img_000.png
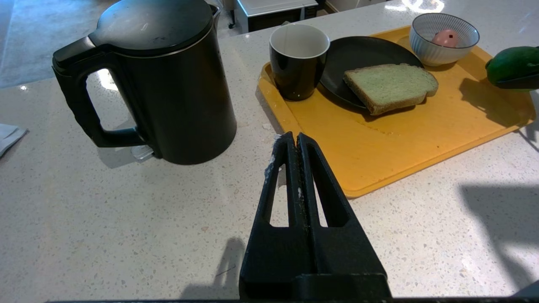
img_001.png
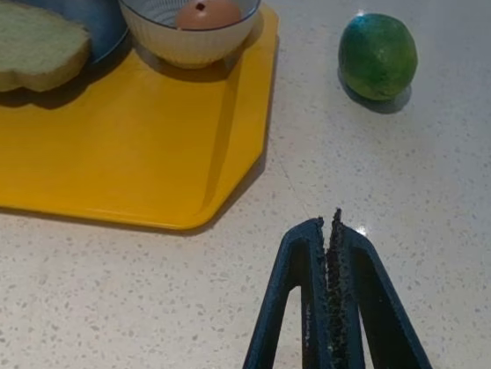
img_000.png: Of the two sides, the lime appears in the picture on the right.
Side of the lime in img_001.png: right.
